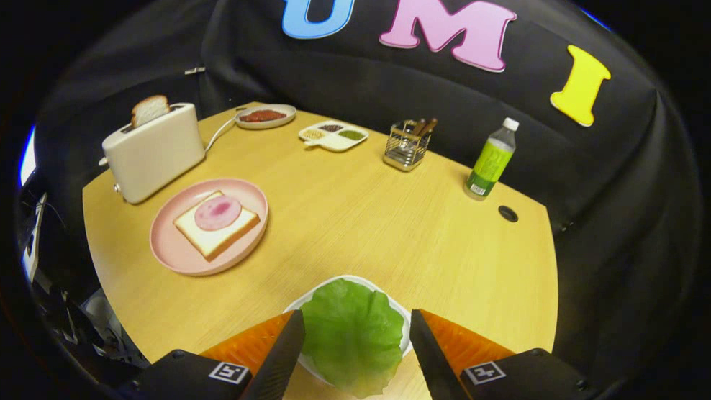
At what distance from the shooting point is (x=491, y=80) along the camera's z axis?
0.48 meters

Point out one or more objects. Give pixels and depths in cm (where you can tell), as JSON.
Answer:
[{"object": "green lettuce leaf", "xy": [352, 334]}, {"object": "green bottle", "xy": [491, 160], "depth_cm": 42.4}, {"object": "small white tray", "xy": [404, 313], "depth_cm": 25.0}, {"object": "cream toaster", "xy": [152, 150]}, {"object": "white divided dish", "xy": [334, 135], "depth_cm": 60.6}, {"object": "bread slice", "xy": [214, 230], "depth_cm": 29.2}]

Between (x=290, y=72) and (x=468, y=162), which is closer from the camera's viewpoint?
(x=468, y=162)

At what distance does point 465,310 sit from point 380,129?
648mm

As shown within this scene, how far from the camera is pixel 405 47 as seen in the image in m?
0.53

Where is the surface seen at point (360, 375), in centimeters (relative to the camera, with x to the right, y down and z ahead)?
(0.3, 19.6, 16.9)

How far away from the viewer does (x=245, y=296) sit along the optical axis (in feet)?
0.82

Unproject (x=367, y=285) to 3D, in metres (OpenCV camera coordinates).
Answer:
(0.015, 0.125, 0.284)

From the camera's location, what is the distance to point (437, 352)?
0.08 m

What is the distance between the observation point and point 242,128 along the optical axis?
0.64m

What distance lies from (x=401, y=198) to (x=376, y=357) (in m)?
0.33

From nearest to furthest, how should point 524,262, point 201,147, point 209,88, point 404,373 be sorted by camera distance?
point 404,373
point 524,262
point 201,147
point 209,88

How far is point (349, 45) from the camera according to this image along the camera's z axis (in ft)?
1.92

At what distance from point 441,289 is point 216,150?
0.61 metres

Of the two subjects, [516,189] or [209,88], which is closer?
[516,189]

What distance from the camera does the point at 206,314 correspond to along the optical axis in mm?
217

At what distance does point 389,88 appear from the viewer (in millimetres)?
634

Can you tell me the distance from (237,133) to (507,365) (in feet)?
2.48
